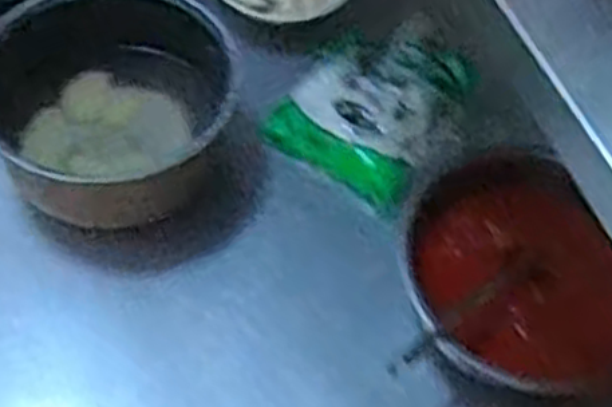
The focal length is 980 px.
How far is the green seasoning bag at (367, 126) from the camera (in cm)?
88.6
